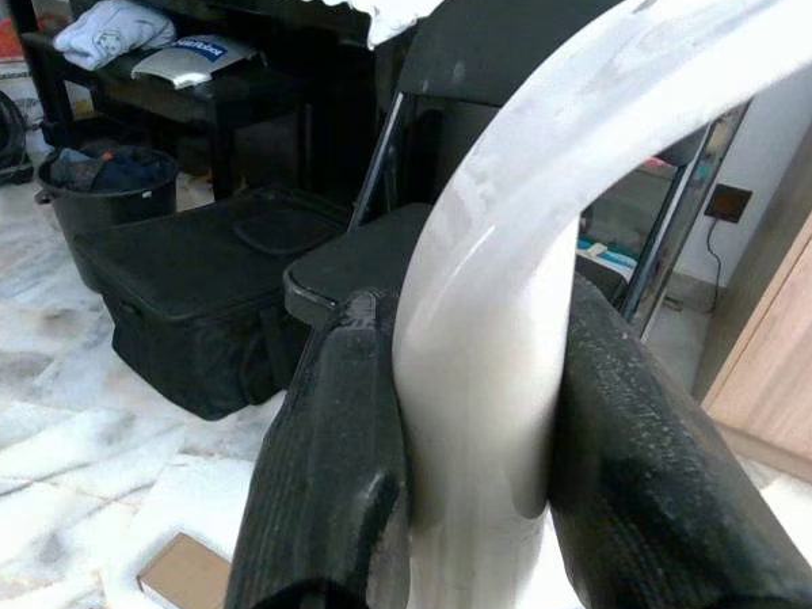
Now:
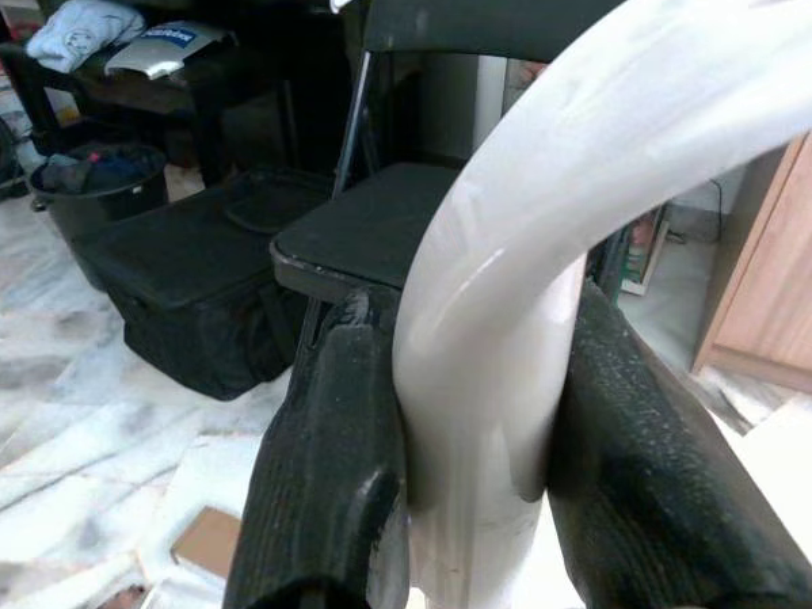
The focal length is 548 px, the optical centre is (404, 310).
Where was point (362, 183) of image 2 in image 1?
[380, 219]
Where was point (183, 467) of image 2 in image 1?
[159, 486]
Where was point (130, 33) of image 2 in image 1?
[160, 40]
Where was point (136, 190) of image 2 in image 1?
[145, 195]
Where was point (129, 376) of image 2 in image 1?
[113, 383]
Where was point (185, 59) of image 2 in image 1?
[213, 72]
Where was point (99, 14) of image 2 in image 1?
[132, 18]
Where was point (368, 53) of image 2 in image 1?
[401, 94]
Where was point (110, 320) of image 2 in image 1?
[100, 322]
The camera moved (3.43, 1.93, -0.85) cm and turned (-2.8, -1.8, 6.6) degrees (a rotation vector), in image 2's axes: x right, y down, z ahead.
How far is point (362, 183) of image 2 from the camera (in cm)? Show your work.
In image 1: (380, 219)
Lens distortion: small
Corrected for the turn = (380, 219) rotated by (2.8, 1.8, -6.6) degrees = (385, 194)
Shift in x = 385 − 362 = 23 px
Pixels from centre = 385 − 404 = -19 px
Depth = (focal length × move right − pixels from centre × move ahead) / shift = (548 × 3.43 − (-19) × (-0.85)) / 23 = (1879.64 − 16.15) / 23 = 1863.49 / 23 = 81.0 cm
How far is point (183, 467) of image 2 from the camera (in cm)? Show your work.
In image 1: (159, 486)
Lens distortion: small
Corrected for the turn = (159, 486) rotated by (2.8, 1.8, -6.6) degrees = (202, 480)
Shift in x = 202 − 183 = 19 px
Pixels from centre = 202 − 404 = -202 px
Depth = (focal length × move right − pixels from centre × move ahead) / shift = (548 × 3.43 − (-202) × (-0.85)) / 19 = (1879.64 − 171.7) / 19 = 1707.94 / 19 = 89.9 cm
